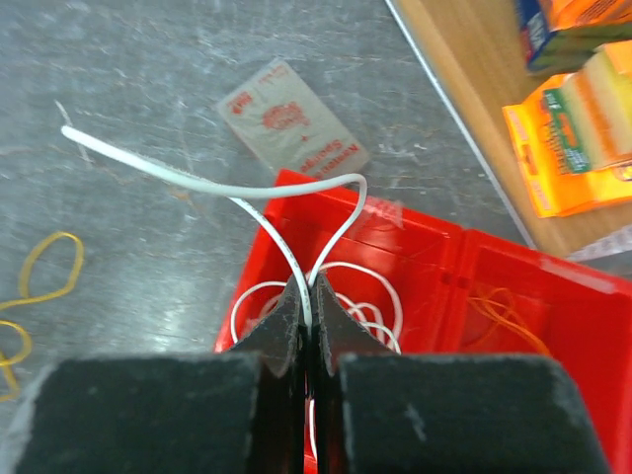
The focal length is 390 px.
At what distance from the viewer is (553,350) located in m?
0.279

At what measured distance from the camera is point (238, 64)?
33.8cm

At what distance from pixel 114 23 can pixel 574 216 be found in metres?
0.428

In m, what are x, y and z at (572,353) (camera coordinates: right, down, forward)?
(0.177, 0.079, 0.262)

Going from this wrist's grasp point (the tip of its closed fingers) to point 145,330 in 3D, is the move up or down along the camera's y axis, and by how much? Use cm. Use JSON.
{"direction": "down", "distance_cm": 5.1}

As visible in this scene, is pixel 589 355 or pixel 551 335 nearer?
pixel 589 355

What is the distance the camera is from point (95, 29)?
13.27 inches

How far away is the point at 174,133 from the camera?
32.0 cm

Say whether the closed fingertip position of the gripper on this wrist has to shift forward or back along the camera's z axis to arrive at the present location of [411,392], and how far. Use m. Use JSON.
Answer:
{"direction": "back", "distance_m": 0.116}

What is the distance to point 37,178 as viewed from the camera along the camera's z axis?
305mm

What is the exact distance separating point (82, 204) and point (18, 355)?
0.118m

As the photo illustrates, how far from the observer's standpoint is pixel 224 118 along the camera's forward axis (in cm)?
30.0

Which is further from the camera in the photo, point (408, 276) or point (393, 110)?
point (393, 110)

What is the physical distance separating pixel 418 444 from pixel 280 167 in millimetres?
271

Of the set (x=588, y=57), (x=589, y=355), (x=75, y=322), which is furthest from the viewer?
(x=588, y=57)

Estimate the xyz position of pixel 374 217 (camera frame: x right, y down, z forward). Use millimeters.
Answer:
(37, -12, 236)

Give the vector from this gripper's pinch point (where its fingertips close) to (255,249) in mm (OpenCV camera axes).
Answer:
(-32, -11, 75)

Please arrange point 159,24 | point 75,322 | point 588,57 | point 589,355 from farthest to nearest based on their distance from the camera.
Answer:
point 159,24, point 588,57, point 75,322, point 589,355

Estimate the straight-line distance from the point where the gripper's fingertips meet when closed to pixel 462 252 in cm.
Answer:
12.3

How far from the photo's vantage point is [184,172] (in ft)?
1.029

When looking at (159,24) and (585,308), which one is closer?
(585,308)

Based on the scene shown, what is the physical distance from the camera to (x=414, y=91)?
34.3 centimetres

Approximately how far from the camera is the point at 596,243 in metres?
0.298

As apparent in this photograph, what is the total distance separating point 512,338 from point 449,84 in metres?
0.219

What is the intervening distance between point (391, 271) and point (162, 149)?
0.689 ft

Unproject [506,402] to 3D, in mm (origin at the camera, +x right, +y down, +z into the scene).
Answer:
(16, 14, 31)

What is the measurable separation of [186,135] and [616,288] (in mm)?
324
